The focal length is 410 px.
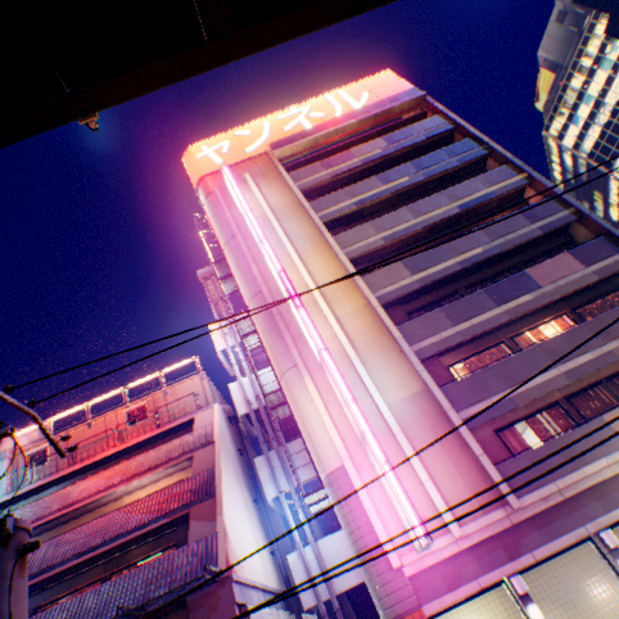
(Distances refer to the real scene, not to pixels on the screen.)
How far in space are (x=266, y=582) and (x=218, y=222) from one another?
17787mm

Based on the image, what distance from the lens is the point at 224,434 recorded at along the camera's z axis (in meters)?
19.6

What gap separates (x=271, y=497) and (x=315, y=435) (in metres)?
5.75

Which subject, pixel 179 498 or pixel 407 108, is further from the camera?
pixel 407 108

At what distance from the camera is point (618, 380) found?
15537 millimetres

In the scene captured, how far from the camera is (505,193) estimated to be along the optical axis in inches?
813

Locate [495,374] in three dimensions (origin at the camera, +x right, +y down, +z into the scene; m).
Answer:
(6.64, 2.36, 14.69)

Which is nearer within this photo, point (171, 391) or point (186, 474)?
point (186, 474)

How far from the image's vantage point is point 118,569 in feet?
48.3

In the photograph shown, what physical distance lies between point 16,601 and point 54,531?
17.5 metres

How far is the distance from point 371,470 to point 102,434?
56.3 feet

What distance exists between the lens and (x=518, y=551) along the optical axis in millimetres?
11314

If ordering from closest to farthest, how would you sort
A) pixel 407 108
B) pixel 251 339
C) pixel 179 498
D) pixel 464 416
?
pixel 464 416 < pixel 179 498 < pixel 251 339 < pixel 407 108

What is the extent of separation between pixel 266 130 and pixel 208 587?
1019 inches

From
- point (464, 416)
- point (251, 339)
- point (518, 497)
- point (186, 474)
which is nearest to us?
point (518, 497)

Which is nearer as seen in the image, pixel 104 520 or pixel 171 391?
pixel 104 520

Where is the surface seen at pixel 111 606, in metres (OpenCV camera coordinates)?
(-6.00, 8.98, 11.55)

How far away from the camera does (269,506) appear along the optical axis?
2317 centimetres

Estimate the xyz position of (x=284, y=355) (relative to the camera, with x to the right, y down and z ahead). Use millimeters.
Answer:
(-1049, 1925, 16895)

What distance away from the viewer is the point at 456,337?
15.9 metres

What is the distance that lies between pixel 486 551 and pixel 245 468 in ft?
43.4

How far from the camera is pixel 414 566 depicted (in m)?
11.3

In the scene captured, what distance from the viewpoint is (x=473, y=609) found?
16.3 m
